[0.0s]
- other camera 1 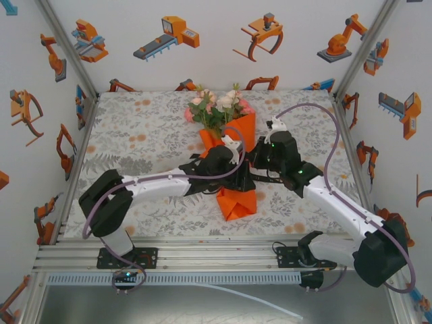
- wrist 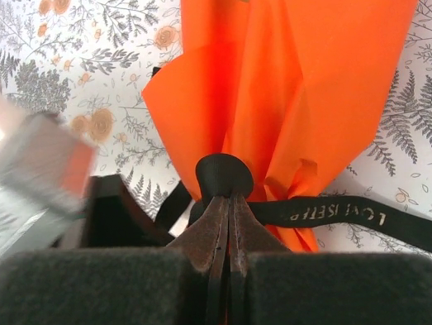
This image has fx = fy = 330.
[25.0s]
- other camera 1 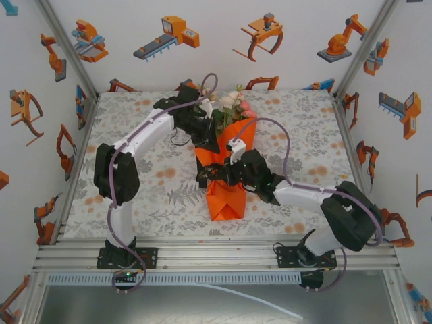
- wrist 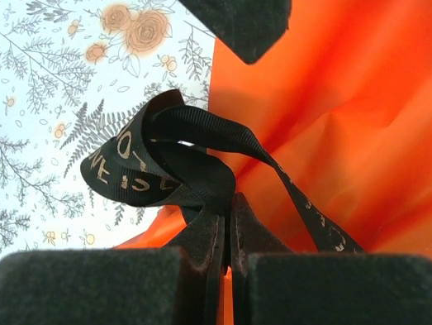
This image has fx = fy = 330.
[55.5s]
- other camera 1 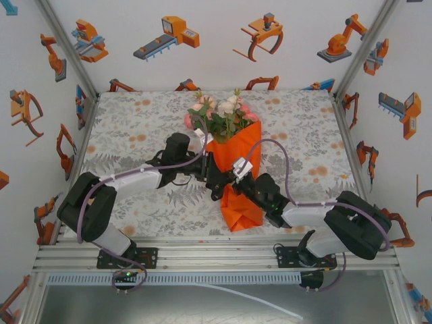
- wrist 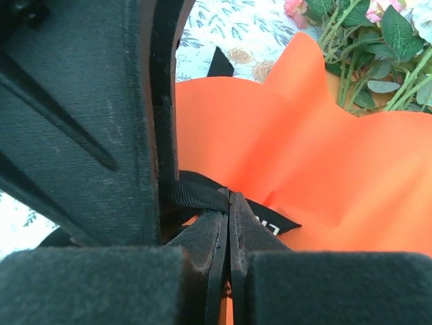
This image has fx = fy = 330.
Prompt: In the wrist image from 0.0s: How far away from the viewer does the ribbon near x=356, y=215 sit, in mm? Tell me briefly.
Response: 267 mm or so.

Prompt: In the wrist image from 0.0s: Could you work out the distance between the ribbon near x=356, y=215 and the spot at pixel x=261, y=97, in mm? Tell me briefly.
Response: About 129 mm, straight-line.

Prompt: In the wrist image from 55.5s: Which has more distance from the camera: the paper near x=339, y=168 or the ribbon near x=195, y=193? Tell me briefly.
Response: The paper, by depth.

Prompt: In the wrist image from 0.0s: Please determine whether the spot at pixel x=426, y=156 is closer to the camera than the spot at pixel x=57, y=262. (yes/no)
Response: no

